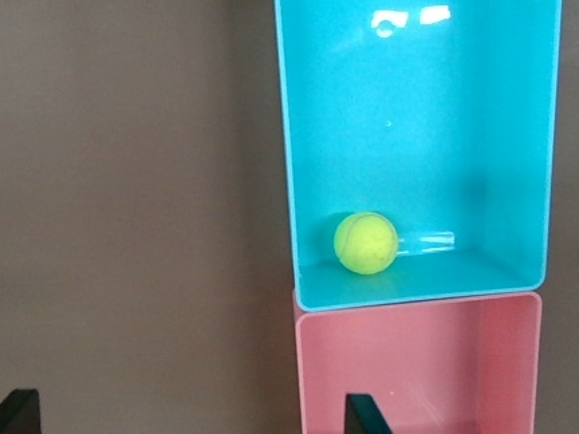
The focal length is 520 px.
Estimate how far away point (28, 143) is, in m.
0.555
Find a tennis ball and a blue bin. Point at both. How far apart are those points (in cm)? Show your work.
Tennis ball: at (366, 235), depth ≈ 53.3 cm
Blue bin: at (420, 43), depth ≈ 54.0 cm
Offset across the image ≈ 20.9 cm
Depth offset = 54.0 - 53.3 = 0.7 cm
Distance = sqrt(offset across the image^2 + depth offset^2) = sqrt(20.9^2 + 0.7^2) = 20.9 cm
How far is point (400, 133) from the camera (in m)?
0.562
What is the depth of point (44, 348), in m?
0.610
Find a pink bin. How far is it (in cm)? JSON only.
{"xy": [446, 367], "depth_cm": 62.6}
